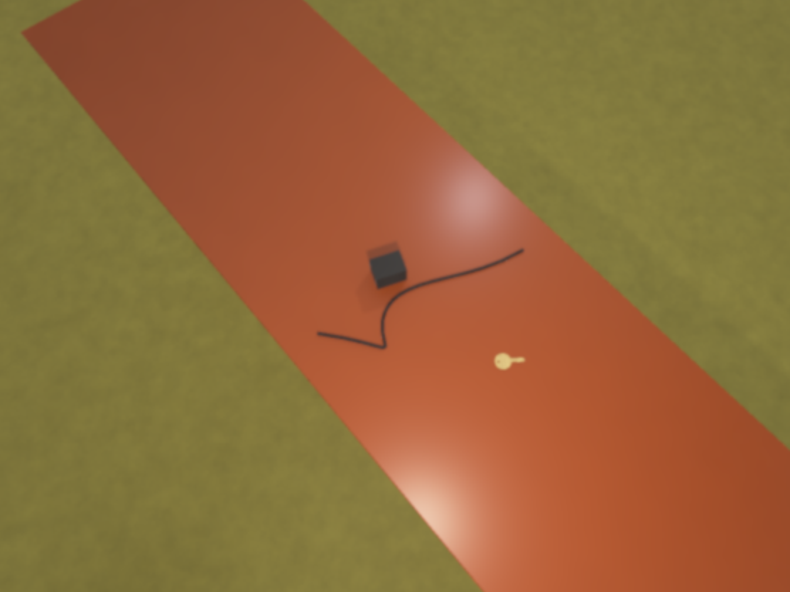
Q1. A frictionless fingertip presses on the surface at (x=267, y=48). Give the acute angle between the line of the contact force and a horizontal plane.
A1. approximately 90 deg

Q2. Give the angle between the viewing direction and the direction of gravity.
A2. approximately 20 deg

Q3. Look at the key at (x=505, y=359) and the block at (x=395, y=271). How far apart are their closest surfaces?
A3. approximately 8 inches

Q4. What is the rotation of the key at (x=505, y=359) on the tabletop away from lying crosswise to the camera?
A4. approximately 23 deg

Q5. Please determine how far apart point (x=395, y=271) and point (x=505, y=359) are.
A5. approximately 10 inches

